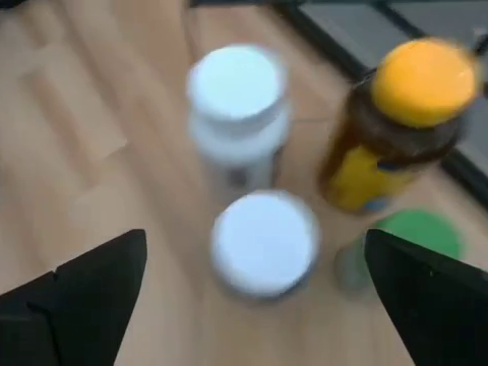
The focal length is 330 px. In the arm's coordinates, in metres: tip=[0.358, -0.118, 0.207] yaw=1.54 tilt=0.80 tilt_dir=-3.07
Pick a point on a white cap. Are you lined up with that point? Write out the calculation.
White cap: pixel (265, 230)
Spot straight below the gripper: (262, 268)
Gap right in the picture ≈ 0.002 m
Gap up in the picture ≈ 0.018 m
Picture right, in the arm's axes = (cos(yaw), sin(yaw)) = (cos(1.54), sin(1.54)) = (0.031, 1.000)
Picture up, in the arm's axes = (-sin(yaw), cos(yaw)) = (-1.000, 0.031)
Move = gap right × picture right + gap up × picture up = 0.002 × (0.031, 1.000) + 0.018 × (-1.000, 0.031) = (-0.018, 0.003) m
New position = tip + move = (0.358, -0.118) + (-0.018, 0.003) = (0.340, -0.115) m
Distance to move = √((-0.018)² + 0.003²) = 0.018 m
Lined up (within 0.02 m)? 0.018 < 0.02, so yes
